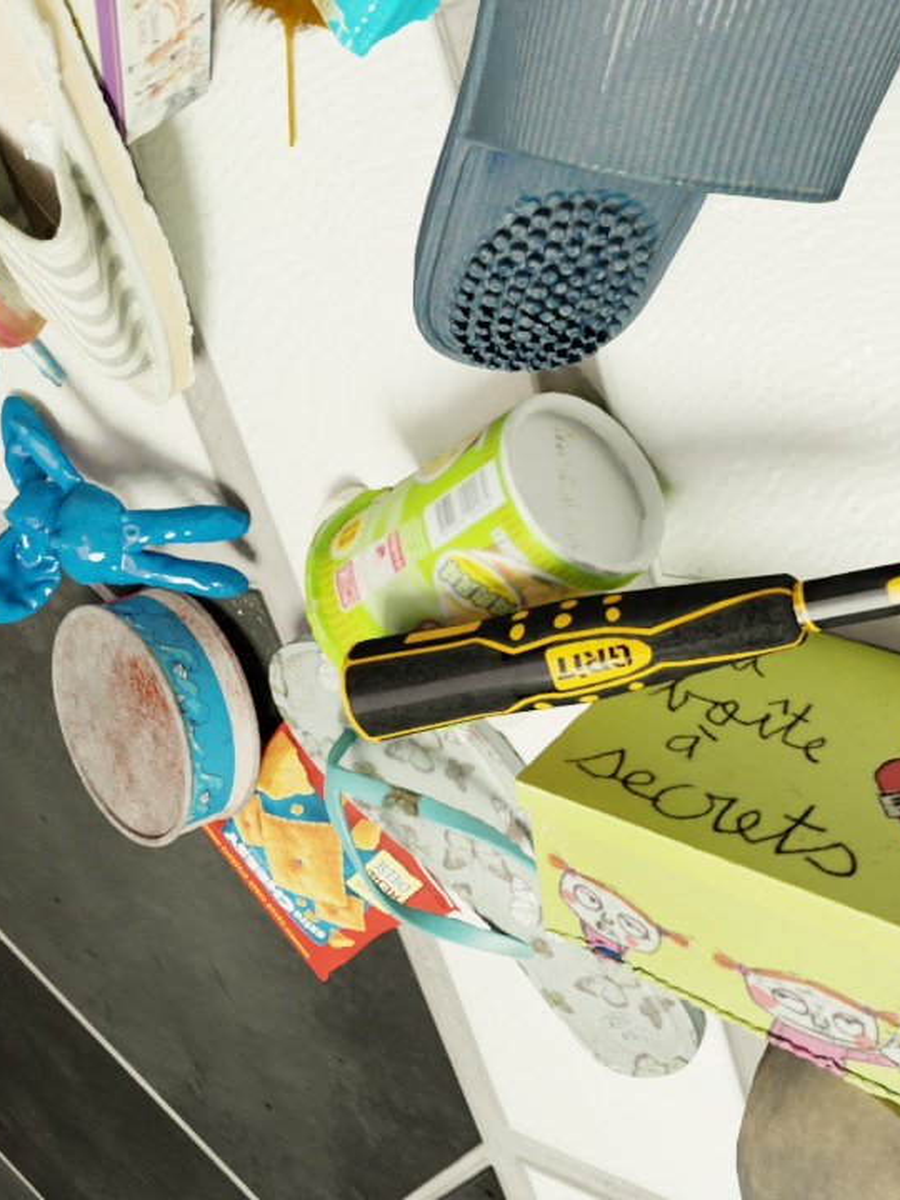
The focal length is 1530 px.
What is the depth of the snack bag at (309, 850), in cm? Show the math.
Opposite edges: (279, 724), (464, 914)
True size across the view ≈ 13.9 cm
Apparent size = √((464 − 279)² + (914 − 724)²) = 265 px
Depth = focal length × true size / apparent size = 1530 × 13.9 / 265 = 80.3 cm
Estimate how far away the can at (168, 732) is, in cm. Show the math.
Opposite edges: (155, 588), (155, 846)
True size across the view ≈ 13.5 cm
Apparent size = 846 − 588 = 258 px
Depth = focal length × true size / apparent size = 1530 × 13.5 / 258 = 80.1 cm
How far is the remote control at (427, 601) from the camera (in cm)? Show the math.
Opposite edges: (407, 478), (458, 722)
True size across the view ≈ 10.6 cm
Apparent size = √((458 − 407)² + (722 − 478)²) = 249 px
Depth = focal length × true size / apparent size = 1530 × 10.6 / 249 = 65.1 cm
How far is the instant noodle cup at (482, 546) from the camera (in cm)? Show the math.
Opposite edges: (302, 584), (662, 486)
True size across the view ≈ 13.3 cm
Apparent size = √((662 − 302)² + (584 − 486)²) = 373 px
Depth = focal length × true size / apparent size = 1530 × 13.3 / 373 = 54.6 cm
